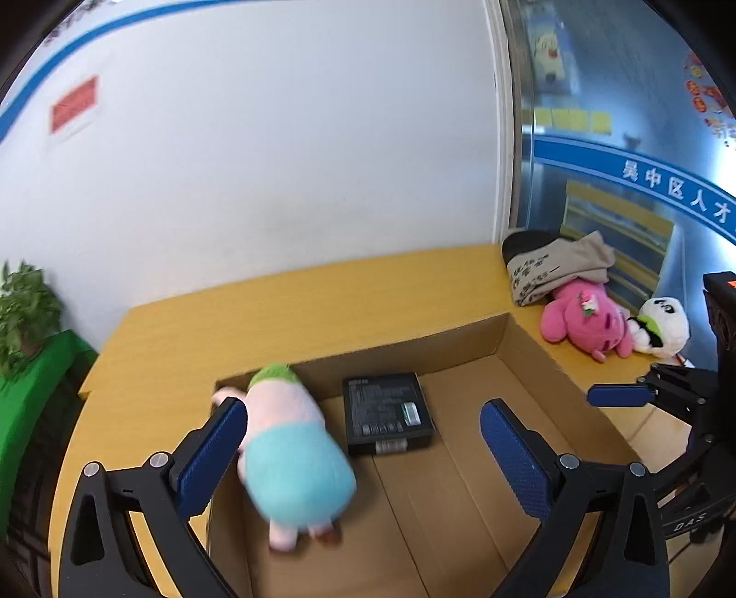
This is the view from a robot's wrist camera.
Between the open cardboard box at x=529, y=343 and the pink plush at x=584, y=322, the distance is 7 inches.
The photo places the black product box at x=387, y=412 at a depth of 13 inches.
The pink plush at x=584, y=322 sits 16 inches from the camera.
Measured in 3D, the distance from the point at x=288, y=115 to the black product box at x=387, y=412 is 29 inches.
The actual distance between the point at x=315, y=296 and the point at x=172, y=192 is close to 20 inches.
